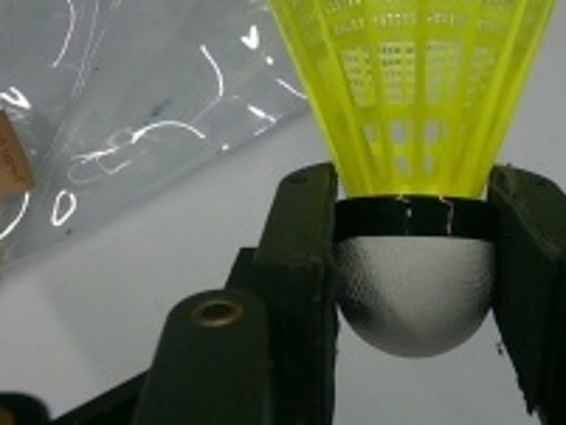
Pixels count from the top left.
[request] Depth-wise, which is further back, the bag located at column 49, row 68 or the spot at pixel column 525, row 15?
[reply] the bag located at column 49, row 68
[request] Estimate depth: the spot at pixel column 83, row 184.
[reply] about 250 mm
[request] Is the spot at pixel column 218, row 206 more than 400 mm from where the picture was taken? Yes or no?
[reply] no
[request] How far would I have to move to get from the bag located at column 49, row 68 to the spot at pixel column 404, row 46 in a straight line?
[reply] about 237 mm
